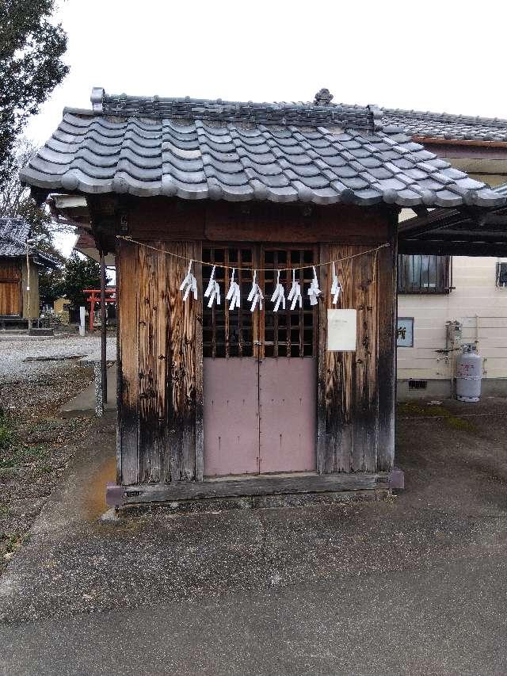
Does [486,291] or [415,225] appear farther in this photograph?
[486,291]

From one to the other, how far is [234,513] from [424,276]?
720cm

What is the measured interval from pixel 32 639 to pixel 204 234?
11.5 feet

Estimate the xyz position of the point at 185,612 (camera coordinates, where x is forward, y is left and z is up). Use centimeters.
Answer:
(314, 46, -186)

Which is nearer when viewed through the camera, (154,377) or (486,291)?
(154,377)

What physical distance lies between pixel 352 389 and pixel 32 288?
85.1ft

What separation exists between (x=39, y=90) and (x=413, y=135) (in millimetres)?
7841

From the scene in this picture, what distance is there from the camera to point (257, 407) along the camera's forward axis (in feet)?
16.1

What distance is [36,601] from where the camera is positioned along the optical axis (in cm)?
329

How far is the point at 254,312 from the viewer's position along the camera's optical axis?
4863 mm

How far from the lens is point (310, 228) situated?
187 inches

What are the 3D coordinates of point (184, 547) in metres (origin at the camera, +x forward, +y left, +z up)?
(3.99, 0.60, -1.80)

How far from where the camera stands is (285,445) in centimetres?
497

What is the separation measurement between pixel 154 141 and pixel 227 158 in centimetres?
83

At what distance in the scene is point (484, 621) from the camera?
305cm

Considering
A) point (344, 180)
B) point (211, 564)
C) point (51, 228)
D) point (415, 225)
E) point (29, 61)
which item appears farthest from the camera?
point (51, 228)

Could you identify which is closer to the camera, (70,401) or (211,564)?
(211,564)

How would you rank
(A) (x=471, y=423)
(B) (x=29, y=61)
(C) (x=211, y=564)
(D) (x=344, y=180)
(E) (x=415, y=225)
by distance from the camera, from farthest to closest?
(B) (x=29, y=61) → (A) (x=471, y=423) → (E) (x=415, y=225) → (D) (x=344, y=180) → (C) (x=211, y=564)

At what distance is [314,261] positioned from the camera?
15.9ft

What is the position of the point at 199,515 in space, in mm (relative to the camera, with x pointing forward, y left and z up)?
(4570, 534, -1746)

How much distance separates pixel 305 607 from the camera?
321 cm

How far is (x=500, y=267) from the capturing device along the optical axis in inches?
400

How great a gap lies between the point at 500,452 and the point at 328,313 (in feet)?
12.6
